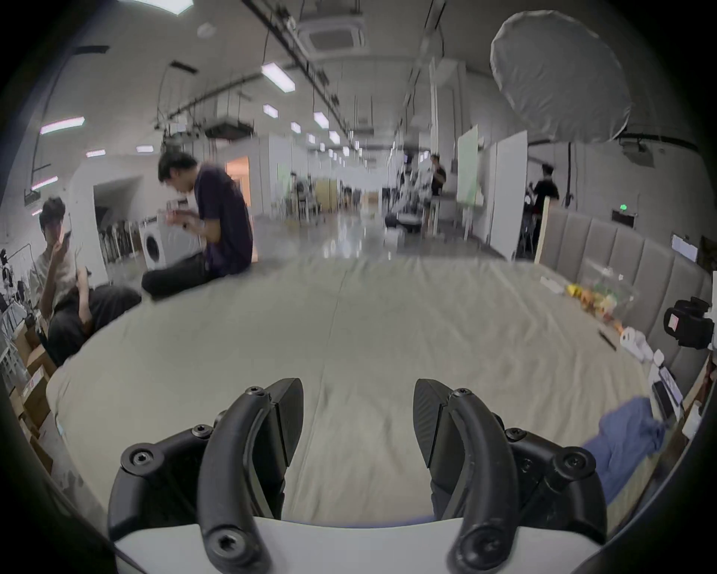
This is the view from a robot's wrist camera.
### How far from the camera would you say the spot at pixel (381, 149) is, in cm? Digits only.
588.3

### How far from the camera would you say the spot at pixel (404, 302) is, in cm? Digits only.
59.0

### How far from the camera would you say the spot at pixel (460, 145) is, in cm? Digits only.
344.7

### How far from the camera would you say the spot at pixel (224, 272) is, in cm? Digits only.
79.0

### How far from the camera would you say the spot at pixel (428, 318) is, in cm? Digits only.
51.3

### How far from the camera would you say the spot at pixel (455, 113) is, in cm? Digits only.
406.5

